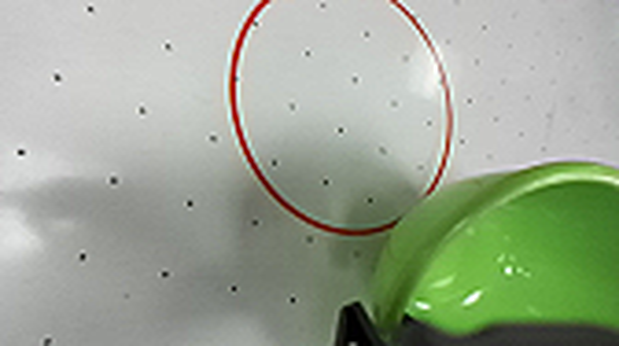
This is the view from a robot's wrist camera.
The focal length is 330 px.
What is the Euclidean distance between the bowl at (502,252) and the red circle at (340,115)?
About 10.1 cm.

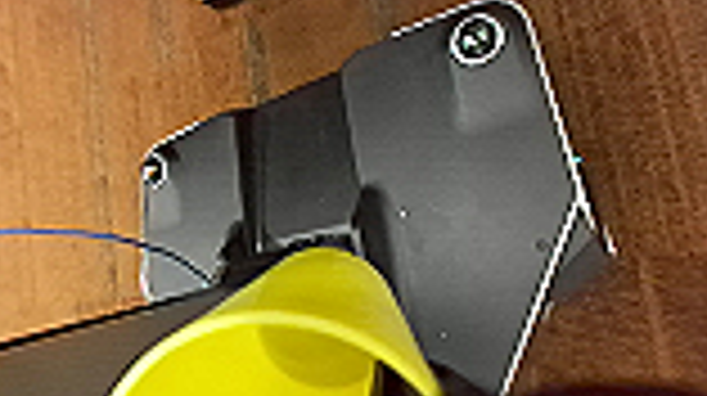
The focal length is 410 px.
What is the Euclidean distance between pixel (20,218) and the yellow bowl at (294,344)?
About 165.2 cm.

